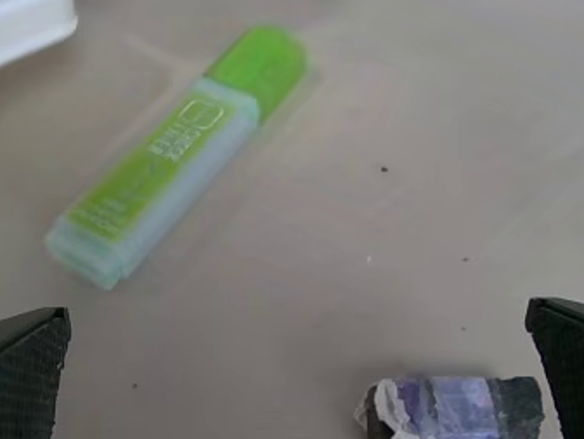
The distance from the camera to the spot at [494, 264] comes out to 204 millimeters.
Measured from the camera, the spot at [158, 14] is 275 millimeters away.
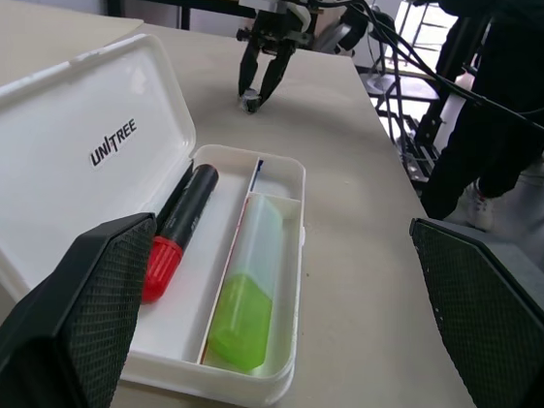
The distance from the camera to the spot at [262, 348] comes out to 161 millimeters.
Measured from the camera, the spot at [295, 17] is 376 millimeters away.
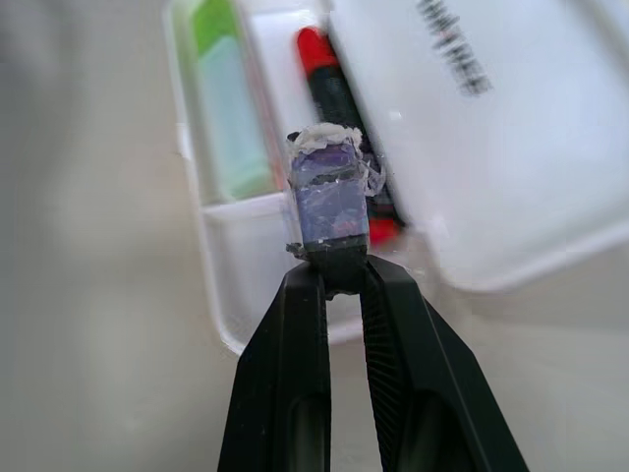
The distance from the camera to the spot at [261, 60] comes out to 220 millimeters.
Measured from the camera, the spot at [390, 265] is 91 millimeters away.
